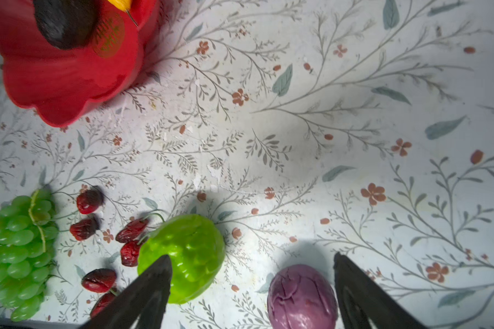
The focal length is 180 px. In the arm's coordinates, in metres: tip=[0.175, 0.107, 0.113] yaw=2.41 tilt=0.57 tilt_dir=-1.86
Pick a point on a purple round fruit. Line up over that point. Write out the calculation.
Purple round fruit: at (300, 297)
Going straight down, the gripper lands at: (278, 215)
Gap right in the picture ≈ 0.024 m
Gap up in the picture ≈ -0.047 m
Picture right, in the arm's axes = (cos(yaw), sin(yaw)) = (cos(2.41), sin(2.41)) = (-0.744, 0.668)
Picture up, in the arm's axes = (-sin(yaw), cos(yaw)) = (-0.668, -0.744)
Move = gap right * picture right + gap up * picture up = 0.024 * (-0.744, 0.668) + (-0.047) * (-0.668, -0.744) = (0.014, 0.051) m
New position = tip + move = (0.175, 0.107) + (0.014, 0.051) = (0.189, 0.158) m
Distance to move = sqrt(0.014^2 + 0.051^2) = 0.053 m
Lined up before the move (within 0.02 m)? 0.053 >= 0.02, so no
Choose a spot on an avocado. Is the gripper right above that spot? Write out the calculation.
Avocado: at (66, 18)
Going straight down, the gripper lands at: (278, 215)
Gap right in the picture ≈ -0.252 m
Gap up in the picture ≈ 0.220 m
Picture right, in the arm's axes = (cos(yaw), sin(yaw)) = (cos(2.41), sin(2.41)) = (-0.744, 0.668)
Picture up, in the arm's axes = (-sin(yaw), cos(yaw)) = (-0.668, -0.744)
Move = gap right * picture right + gap up * picture up = -0.252 * (-0.744, 0.668) + 0.220 * (-0.668, -0.744) = (0.041, -0.332) m
New position = tip + move = (0.175, 0.107) + (0.041, -0.332) = (0.216, -0.225) m
Distance to move = sqrt(0.041^2 + (-0.332)^2) = 0.335 m
Lined up (within 0.02 m)? 0.335 >= 0.02, so no
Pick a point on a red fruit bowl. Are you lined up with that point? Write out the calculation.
Red fruit bowl: at (57, 81)
Going straight down, the gripper lands at: (278, 215)
Gap right in the picture ≈ -0.304 m
Gap up in the picture ≈ 0.162 m
Picture right, in the arm's axes = (cos(yaw), sin(yaw)) = (cos(2.41), sin(2.41)) = (-0.744, 0.668)
Picture up, in the arm's axes = (-sin(yaw), cos(yaw)) = (-0.668, -0.744)
Move = gap right * picture right + gap up * picture up = -0.304 * (-0.744, 0.668) + 0.162 * (-0.668, -0.744) = (0.118, -0.324) m
New position = tip + move = (0.175, 0.107) + (0.118, -0.324) = (0.293, -0.217) m
Distance to move = sqrt(0.118^2 + (-0.324)^2) = 0.345 m
Lined up (within 0.02 m)? 0.345 >= 0.02, so no
